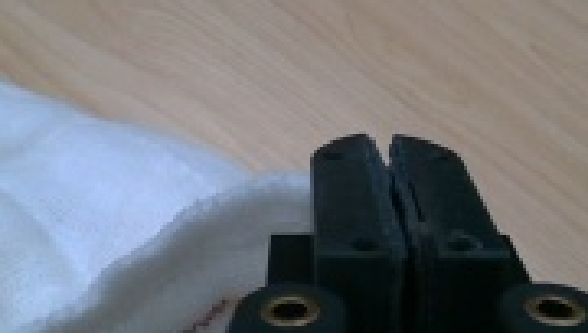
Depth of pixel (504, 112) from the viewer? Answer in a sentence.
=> The distance between the lens and pixel (504, 112) is 12.4 in.
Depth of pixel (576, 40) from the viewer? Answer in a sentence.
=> The distance between the lens and pixel (576, 40) is 13.9 in.
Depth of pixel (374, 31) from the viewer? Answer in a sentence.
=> The distance between the lens and pixel (374, 31) is 13.4 in.
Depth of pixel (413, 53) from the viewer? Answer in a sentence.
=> The distance between the lens and pixel (413, 53) is 13.1 in.
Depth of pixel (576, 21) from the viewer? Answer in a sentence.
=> The distance between the lens and pixel (576, 21) is 14.3 in.
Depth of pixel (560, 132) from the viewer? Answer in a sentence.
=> The distance between the lens and pixel (560, 132) is 12.2 in.
